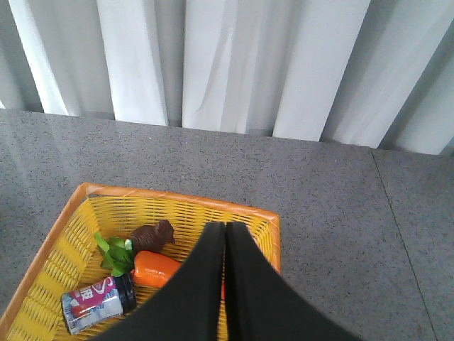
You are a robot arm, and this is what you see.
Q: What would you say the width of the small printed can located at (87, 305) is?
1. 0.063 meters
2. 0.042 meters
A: 2
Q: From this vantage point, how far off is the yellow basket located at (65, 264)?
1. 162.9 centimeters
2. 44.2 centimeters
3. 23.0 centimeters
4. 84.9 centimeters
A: 2
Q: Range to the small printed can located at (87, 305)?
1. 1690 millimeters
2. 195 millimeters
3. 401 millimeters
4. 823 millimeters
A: 3
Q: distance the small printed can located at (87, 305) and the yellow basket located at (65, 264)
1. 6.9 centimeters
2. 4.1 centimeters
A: 1
